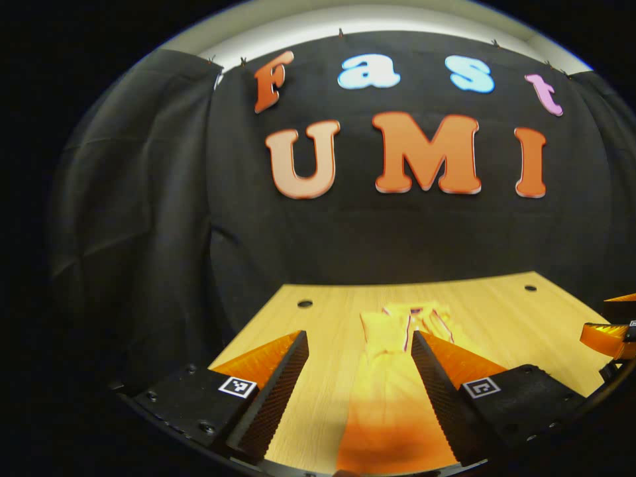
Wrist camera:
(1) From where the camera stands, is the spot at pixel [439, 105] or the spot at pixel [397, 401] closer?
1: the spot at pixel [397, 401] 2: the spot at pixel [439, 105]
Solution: 1: the spot at pixel [397, 401]
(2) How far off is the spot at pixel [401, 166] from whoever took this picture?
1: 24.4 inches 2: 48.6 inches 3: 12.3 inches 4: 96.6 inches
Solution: 1: 24.4 inches
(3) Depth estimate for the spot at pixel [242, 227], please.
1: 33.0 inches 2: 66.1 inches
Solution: 1: 33.0 inches
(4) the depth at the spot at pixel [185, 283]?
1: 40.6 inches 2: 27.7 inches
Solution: 2: 27.7 inches
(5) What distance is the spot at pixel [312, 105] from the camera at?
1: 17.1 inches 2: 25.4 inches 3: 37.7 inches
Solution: 2: 25.4 inches
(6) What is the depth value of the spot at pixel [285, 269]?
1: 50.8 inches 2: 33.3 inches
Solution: 2: 33.3 inches
